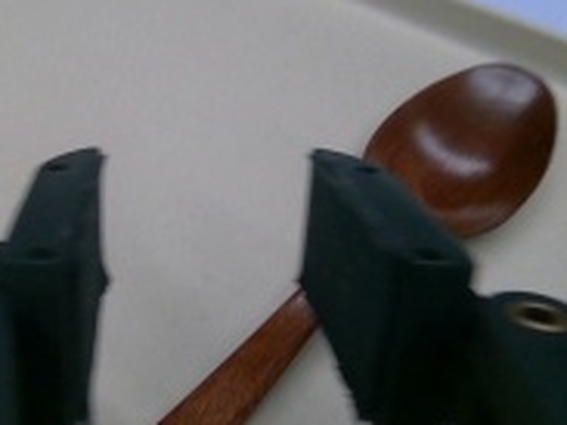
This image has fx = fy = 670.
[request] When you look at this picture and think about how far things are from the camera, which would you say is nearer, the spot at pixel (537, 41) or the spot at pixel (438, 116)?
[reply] The spot at pixel (438, 116).
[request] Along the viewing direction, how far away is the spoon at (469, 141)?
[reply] 183 millimeters.
